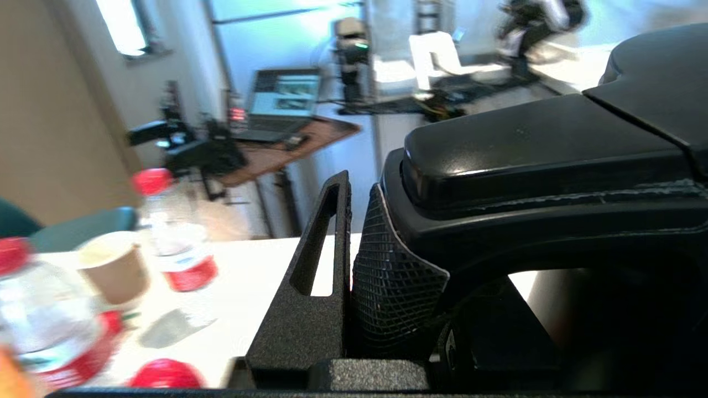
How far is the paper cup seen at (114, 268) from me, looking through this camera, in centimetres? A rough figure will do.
Approximately 47 cm

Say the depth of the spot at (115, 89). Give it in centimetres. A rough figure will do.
Approximately 258 cm

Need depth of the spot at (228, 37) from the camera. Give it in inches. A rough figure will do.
Approximately 57 in

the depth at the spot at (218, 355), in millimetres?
Approximately 428 mm

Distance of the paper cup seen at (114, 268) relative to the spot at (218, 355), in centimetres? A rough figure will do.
Approximately 19 cm

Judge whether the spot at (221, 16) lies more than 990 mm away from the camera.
Yes

